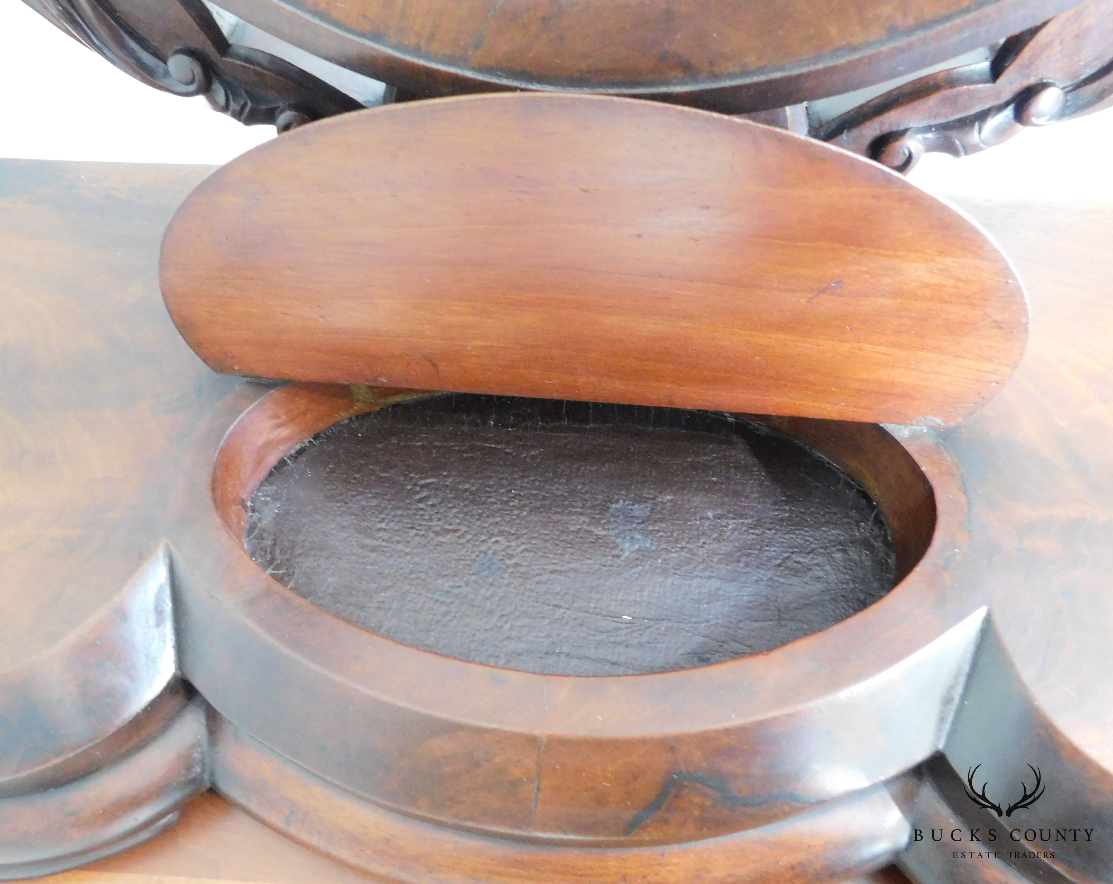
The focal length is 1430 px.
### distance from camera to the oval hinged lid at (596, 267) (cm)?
~49.1 centimetres.

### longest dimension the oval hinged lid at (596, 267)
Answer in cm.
~29.5 centimetres.

